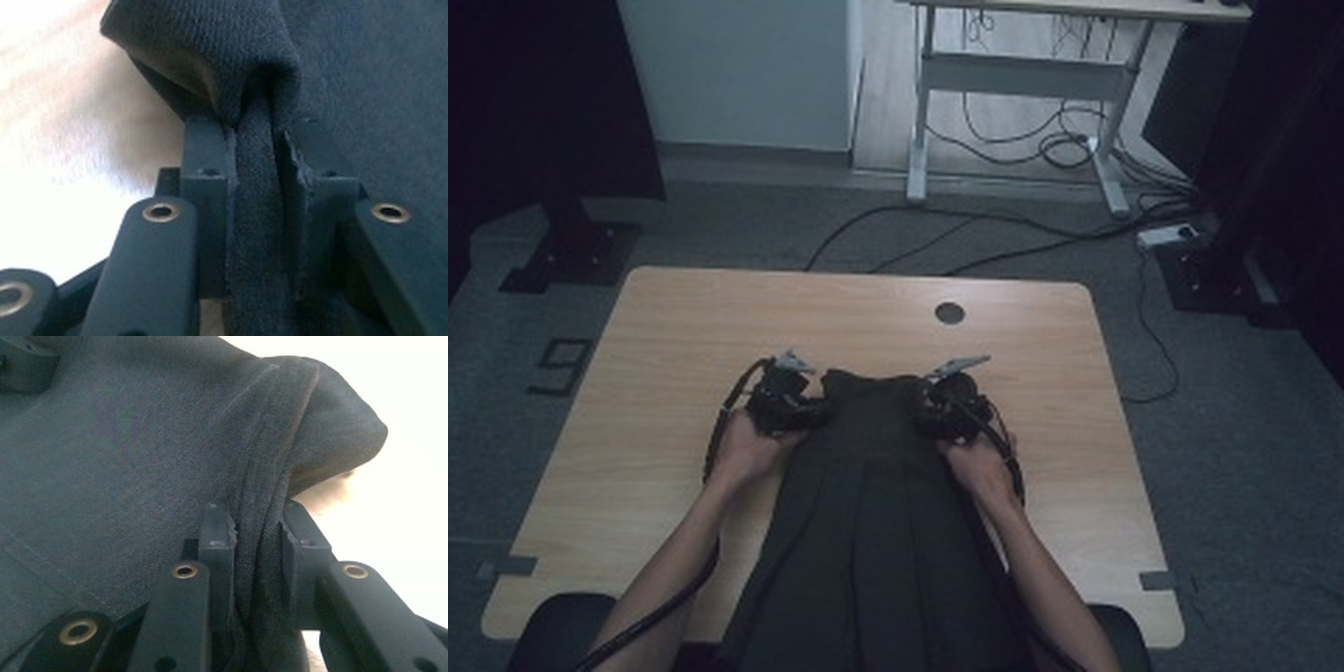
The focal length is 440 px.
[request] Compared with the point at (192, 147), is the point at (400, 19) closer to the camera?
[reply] No
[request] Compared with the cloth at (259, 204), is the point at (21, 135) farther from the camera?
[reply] Yes
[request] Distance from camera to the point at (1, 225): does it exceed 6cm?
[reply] Yes
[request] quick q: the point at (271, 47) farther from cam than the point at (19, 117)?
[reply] No
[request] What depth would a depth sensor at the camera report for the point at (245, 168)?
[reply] 9.9cm from the camera.
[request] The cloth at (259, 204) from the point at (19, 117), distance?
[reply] Approximately 7.4cm.
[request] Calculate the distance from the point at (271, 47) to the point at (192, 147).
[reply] Approximately 2.8cm.
